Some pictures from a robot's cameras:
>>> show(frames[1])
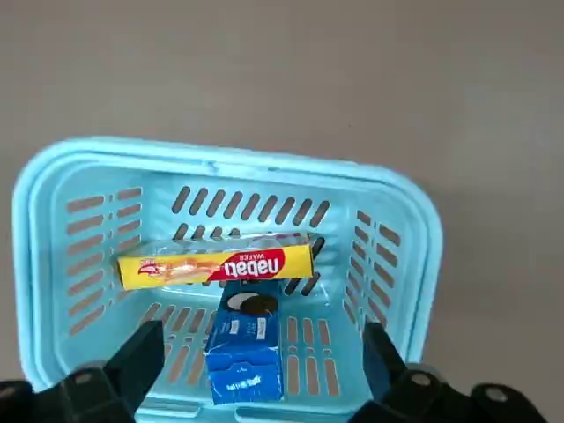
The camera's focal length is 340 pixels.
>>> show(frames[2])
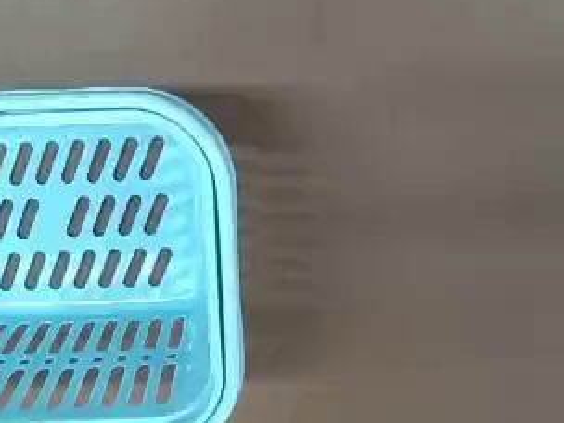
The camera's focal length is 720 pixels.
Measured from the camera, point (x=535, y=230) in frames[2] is 61.6 cm away.
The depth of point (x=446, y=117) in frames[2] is 59.0 cm.
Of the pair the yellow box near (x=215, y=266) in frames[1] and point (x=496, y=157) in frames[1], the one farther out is point (x=496, y=157) in frames[1].
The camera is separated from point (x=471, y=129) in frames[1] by 41.4 cm.
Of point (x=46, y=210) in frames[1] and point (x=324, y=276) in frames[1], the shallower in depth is point (x=46, y=210) in frames[1].
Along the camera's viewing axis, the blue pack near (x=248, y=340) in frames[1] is 28.8 cm out.
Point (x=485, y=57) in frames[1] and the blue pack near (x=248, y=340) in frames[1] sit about 41.1 cm from each other.
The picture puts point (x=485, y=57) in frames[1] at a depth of 39.8 cm.
